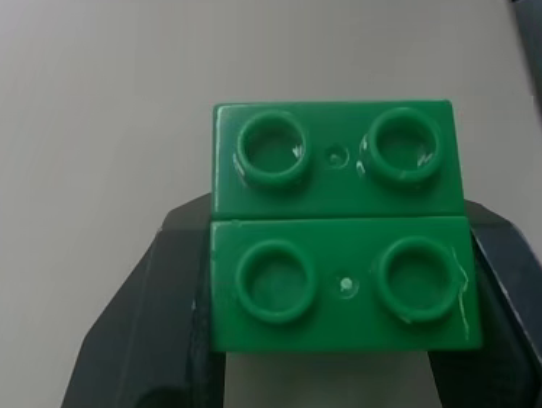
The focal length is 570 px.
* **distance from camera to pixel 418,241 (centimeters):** 7.3
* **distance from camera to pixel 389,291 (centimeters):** 7.1
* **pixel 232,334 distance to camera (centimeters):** 7.2
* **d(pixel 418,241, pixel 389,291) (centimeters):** 0.7
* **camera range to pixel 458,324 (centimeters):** 7.1
